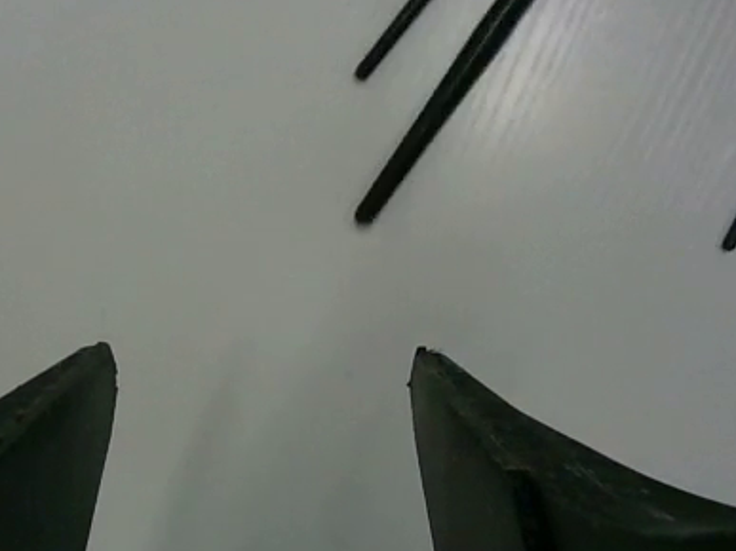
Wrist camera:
Query: Quick sanity check: the spot at pixel column 246, row 449 more than 16 centimeters out from the camera?
Result: yep
Query: dist the spot at pixel column 118, row 230 to the spot at pixel column 584, row 171? Use centimetres. No need to be exact.
Result: 19
Query: Estimate how far from the lens the spot at pixel column 584, row 171 is. Use centimetres. No need to be exact.
Result: 29
Query: How far does the camera sit from the spot at pixel column 727, row 386? Use centimetres. No need to be exact.
Result: 29
